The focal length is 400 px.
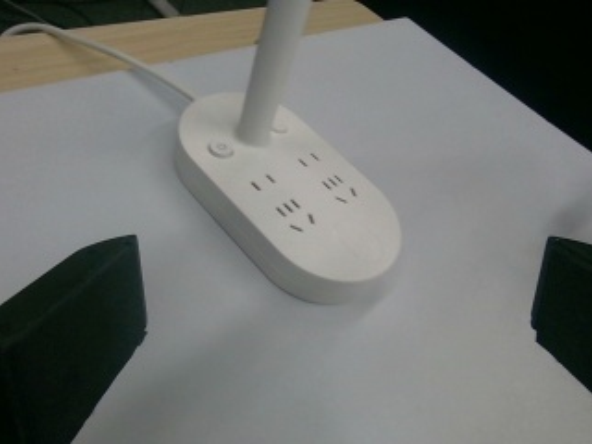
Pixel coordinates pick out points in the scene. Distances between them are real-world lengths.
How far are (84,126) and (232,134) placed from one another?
10.6cm

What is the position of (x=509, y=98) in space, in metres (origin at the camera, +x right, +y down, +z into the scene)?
(0.278, -0.160, 0.515)

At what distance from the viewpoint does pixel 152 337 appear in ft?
0.688

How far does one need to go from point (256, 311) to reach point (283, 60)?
0.145 metres

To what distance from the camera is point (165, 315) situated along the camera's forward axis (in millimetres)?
219

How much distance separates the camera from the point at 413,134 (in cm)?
39.9

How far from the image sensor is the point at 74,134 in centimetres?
27.7

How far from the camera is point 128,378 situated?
7.67 inches

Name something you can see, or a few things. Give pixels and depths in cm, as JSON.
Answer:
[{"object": "slim white cylindrical lamp stem", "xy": [274, 63], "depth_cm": 22.9}]

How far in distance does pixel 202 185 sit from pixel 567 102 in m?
0.698

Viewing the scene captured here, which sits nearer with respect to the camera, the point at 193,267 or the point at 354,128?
the point at 193,267

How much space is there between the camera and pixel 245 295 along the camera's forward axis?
9.44 inches

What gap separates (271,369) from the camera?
0.714 feet

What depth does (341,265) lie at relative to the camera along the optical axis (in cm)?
23.6

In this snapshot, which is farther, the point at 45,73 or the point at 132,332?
the point at 45,73

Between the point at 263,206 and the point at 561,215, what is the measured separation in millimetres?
315

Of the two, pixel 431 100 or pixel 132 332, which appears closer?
pixel 132 332

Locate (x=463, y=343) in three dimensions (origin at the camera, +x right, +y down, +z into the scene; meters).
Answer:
(0.111, 0.081, 0.265)
